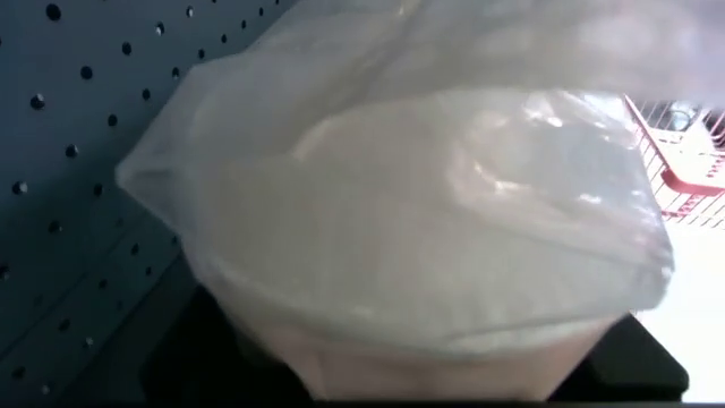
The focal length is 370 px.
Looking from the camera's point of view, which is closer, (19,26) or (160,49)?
(19,26)

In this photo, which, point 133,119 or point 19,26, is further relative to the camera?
point 133,119

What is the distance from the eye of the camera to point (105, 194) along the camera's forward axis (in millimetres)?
193

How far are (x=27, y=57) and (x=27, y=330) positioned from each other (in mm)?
122

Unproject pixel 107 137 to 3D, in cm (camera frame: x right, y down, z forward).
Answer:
(-12.9, -3.7, 18.6)

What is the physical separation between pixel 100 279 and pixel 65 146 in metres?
0.08

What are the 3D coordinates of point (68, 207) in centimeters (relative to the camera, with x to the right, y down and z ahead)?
(-14.0, -0.1, 17.5)

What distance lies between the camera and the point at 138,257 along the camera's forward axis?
226mm

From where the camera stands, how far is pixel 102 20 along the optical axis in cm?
17.3

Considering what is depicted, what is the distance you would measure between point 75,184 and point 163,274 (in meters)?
0.10

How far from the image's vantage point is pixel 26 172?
0.507ft

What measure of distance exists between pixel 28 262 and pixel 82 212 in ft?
0.10

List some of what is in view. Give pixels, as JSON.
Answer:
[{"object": "red basket", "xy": [691, 158]}]

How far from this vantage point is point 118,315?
22.3cm

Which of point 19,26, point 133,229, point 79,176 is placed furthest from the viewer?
point 133,229

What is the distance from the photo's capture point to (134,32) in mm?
189

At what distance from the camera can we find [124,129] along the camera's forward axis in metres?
0.20

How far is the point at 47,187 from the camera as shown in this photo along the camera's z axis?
164 mm
